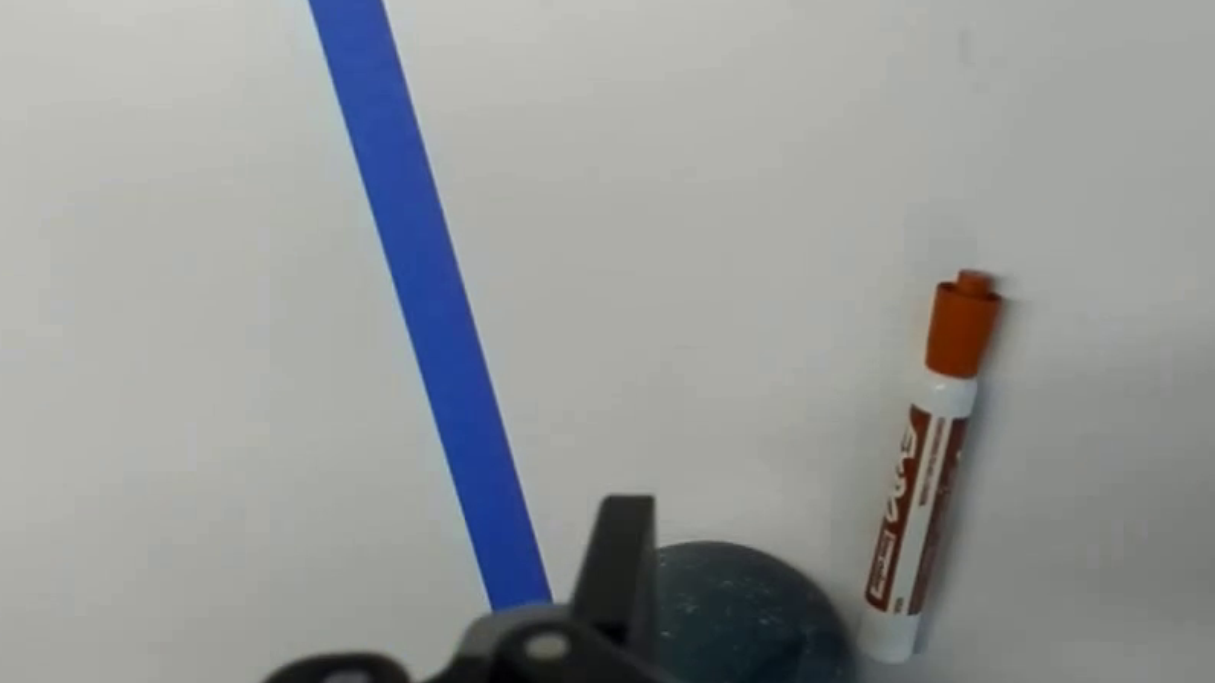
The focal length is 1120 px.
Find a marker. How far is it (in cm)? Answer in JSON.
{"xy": [967, 301], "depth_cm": 30.7}
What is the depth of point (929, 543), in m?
0.335
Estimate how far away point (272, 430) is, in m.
0.390
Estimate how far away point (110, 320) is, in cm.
39.0
